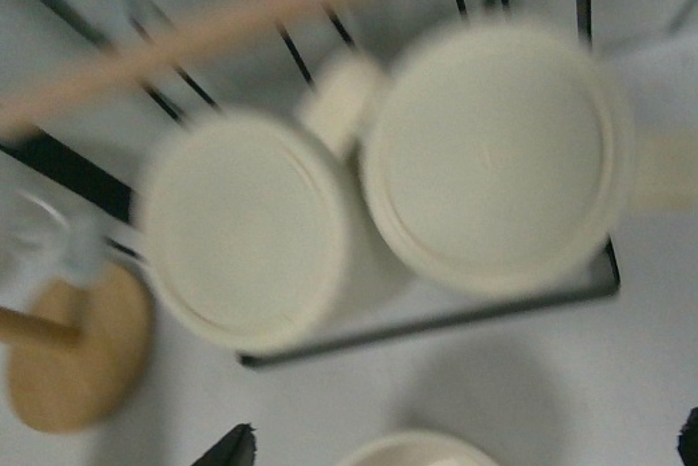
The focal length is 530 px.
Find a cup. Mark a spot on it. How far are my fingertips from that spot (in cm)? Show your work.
Where the fingertips would meet: at (443, 427), depth ≈ 10.0 cm
Cup: at (506, 154), depth ≈ 14.3 cm
Forward = object depth − fingertip depth = 14.3 − 10.0 = 4.3 cm
Right of the fingertips ≈ 2.0 cm
Down from the fingertips ≈ -6.4 cm
Distance = √(forward² + right² + down²) = √(4.3² + 2.0² + (-6.4)²) = 8.0 cm
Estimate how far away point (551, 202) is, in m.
0.141
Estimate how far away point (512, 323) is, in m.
0.294
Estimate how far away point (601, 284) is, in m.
0.280
